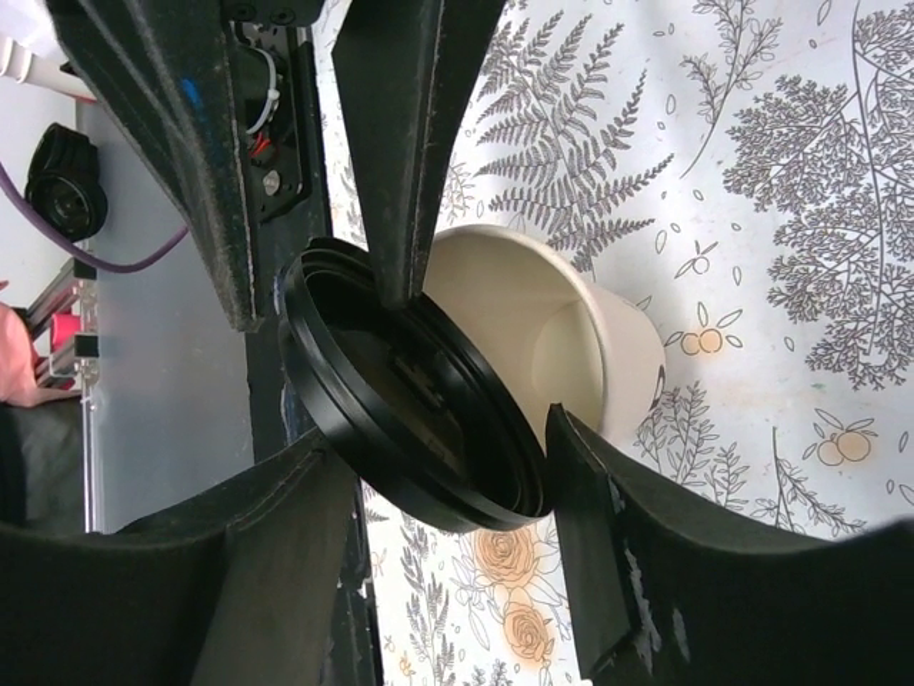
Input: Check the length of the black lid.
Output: 0.079 m
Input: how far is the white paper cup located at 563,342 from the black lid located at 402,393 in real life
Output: 0.115 m
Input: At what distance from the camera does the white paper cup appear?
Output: 0.243 m
